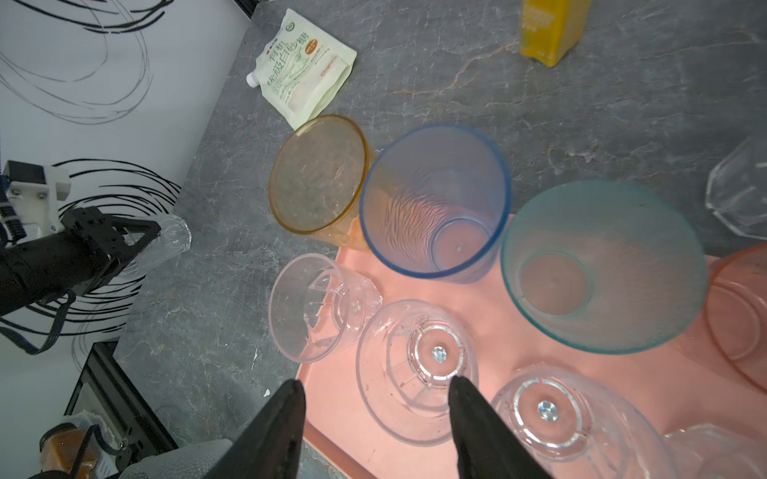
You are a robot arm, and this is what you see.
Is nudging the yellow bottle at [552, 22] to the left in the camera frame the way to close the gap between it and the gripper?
yes
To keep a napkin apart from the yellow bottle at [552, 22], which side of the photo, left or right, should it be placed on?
left
